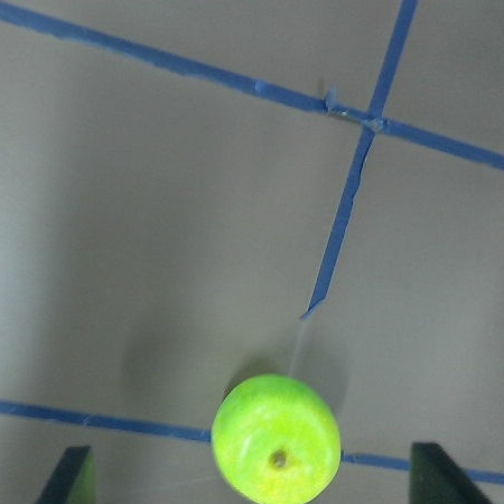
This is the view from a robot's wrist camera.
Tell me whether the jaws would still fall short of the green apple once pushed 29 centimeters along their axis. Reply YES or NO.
NO.
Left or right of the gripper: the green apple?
Right.
